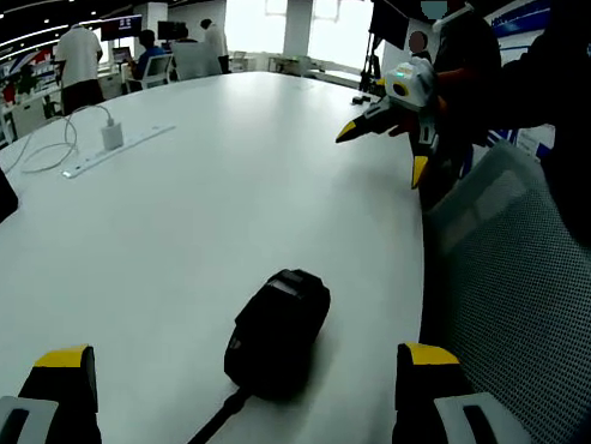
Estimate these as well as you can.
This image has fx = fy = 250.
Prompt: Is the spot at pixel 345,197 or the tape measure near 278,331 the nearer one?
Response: The nearer one is the tape measure near 278,331.

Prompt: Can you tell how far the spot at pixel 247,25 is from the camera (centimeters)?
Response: I'd estimate 446.6cm.

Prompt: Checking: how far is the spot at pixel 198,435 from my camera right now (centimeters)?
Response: The camera is 12.4cm from the spot at pixel 198,435.

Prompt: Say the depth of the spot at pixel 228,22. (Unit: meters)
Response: Close to 4.444m.

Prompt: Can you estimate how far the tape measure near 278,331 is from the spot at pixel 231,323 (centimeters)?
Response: Approximately 9.6cm.

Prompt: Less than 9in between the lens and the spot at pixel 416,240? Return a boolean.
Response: false

